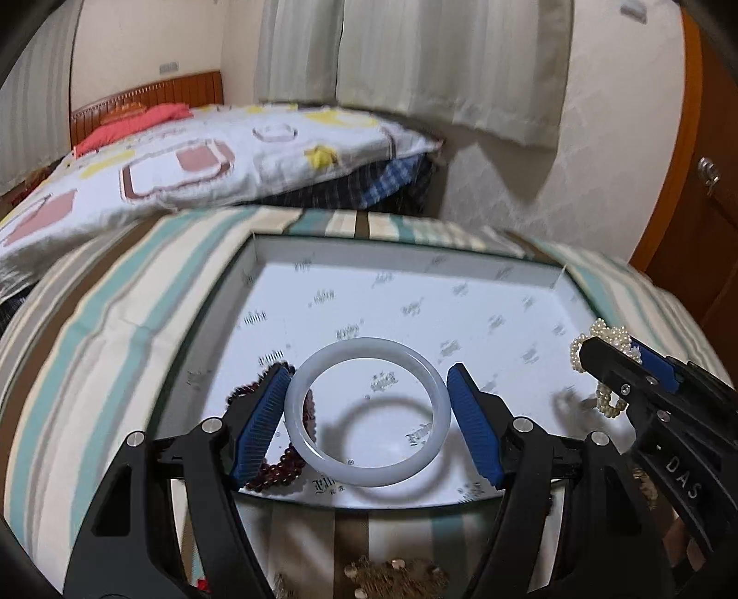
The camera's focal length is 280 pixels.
How far back from the lens is the white quilt at pixel (x=194, y=161)? Roughly is fine. Roughly 0.48 m.
How far back from the lens is pixel (x=218, y=77)? Roughly is fine. Roughly 1.65 m.
How far back from the lens is the shallow tray at pixel (x=406, y=258)? Roughly is fine. Roughly 0.26 m.
How far back from the lens is pixel (x=546, y=297)? Roughly is fine. Roughly 0.27 m.
How far back from the lens is pixel (x=491, y=86)? Roughly is fine. Roughly 0.58 m.
How far back from the lens is pixel (x=290, y=203)? Roughly is fine. Roughly 0.61 m.
What is the depth value of pixel (x=338, y=414)? Roughly is fine. Roughly 0.16 m.
How far is pixel (x=385, y=117) from where the picture was taken? Roughly is fine. Roughly 0.89 m.
